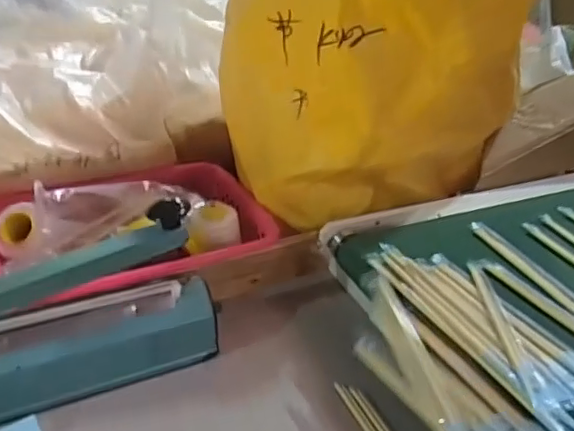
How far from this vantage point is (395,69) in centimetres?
66.3

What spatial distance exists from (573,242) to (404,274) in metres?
0.254

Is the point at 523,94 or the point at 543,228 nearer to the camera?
the point at 543,228

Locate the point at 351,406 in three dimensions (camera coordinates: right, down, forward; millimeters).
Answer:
(68, 202, 620)

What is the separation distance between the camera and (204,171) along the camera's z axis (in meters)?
0.909

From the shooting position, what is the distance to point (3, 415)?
572 mm

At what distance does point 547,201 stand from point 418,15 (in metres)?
0.347

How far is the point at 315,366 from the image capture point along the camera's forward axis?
2.170 feet

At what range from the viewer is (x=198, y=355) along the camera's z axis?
651 millimetres

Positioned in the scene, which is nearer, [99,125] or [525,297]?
[525,297]

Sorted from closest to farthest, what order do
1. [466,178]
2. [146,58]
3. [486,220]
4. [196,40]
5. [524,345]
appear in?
[524,345] → [486,220] → [466,178] → [146,58] → [196,40]

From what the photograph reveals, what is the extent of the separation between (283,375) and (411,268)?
0.186 m

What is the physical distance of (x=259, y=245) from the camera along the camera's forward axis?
0.752 m

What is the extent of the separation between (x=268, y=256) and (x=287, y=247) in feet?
0.098

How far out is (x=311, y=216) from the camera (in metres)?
0.792

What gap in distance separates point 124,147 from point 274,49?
0.280 meters

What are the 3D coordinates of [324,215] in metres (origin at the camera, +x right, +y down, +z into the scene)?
(0.051, 0.000, 0.787)

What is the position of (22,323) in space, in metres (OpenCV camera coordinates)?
(-0.265, 0.108, 0.591)

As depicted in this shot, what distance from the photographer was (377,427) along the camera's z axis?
598 millimetres

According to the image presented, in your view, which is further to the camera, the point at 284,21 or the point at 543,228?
the point at 543,228

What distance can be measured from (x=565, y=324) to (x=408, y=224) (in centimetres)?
22.4

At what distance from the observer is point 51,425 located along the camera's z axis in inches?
22.51

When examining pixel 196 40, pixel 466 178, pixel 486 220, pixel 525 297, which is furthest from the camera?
pixel 196 40
